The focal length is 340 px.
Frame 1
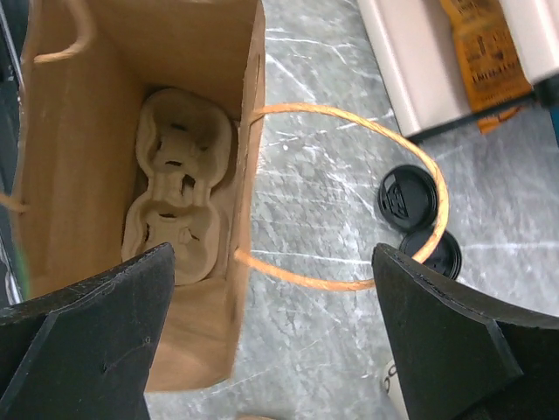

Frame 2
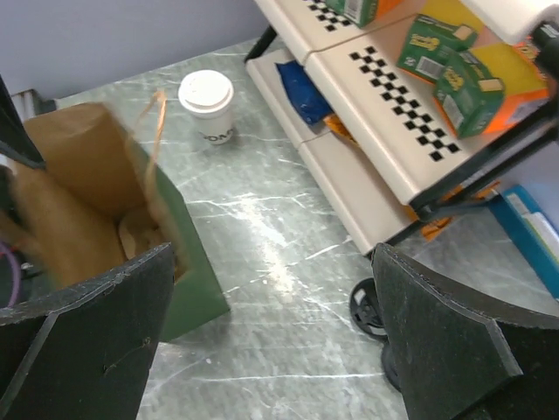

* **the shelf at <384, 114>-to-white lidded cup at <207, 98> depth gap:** 14.3 centimetres.
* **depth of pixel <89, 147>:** 38.8 centimetres.
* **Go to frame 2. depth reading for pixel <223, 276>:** 55.7 centimetres.
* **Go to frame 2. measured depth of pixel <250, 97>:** 70.6 centimetres.
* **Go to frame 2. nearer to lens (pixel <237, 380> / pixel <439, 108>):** Pixel <439, 108>.
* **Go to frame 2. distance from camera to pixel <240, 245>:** 57.9 centimetres.
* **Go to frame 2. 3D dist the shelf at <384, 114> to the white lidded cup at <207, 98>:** 29.1 centimetres.
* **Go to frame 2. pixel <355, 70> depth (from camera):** 43.7 centimetres.
